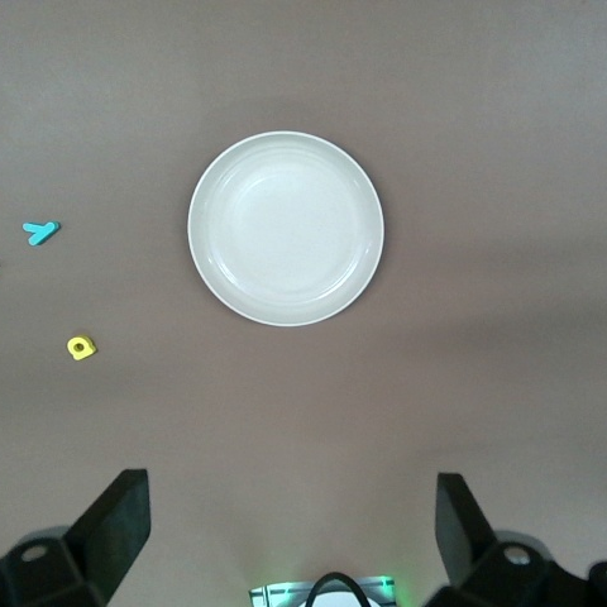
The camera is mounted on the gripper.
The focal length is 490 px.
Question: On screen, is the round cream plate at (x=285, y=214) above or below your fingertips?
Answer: above

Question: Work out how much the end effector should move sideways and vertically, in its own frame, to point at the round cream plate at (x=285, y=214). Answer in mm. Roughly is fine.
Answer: left: 32 millimetres, up: 114 millimetres

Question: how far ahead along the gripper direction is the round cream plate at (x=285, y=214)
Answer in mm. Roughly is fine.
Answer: 364 millimetres

